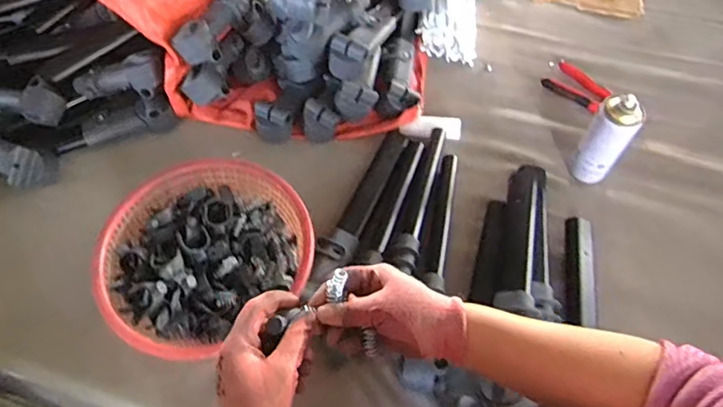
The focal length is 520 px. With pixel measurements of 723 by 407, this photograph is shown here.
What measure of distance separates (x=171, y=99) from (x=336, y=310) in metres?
0.61

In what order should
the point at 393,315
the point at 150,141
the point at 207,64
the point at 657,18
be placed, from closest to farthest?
the point at 393,315
the point at 207,64
the point at 150,141
the point at 657,18

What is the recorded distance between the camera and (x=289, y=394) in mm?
428

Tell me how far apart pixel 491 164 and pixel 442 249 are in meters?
0.23

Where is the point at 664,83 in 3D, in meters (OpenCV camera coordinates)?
(0.610, -0.241, 1.041)

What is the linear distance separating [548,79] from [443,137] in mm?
289

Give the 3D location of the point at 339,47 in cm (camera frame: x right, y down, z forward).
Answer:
(-3.7, -26.5, 87.7)

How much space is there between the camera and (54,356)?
2.950ft

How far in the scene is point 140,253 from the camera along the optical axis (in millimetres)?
746

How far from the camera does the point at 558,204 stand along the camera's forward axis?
2.985 feet

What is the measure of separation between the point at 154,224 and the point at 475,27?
735 millimetres

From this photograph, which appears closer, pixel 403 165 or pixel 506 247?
pixel 506 247

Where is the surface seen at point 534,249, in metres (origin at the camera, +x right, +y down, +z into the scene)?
(0.263, 0.071, 0.786)

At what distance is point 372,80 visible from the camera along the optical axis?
0.95 m

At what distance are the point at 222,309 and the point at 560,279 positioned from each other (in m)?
0.52

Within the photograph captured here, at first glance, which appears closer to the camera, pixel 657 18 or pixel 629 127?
pixel 629 127

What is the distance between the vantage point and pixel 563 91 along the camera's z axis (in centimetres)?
102.7

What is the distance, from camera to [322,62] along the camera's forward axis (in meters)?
0.94

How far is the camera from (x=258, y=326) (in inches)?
18.07

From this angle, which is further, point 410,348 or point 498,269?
point 498,269

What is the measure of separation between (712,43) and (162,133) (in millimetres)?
1152

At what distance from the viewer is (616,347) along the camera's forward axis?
422 millimetres

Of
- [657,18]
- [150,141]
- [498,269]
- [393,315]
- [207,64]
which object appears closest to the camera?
[393,315]
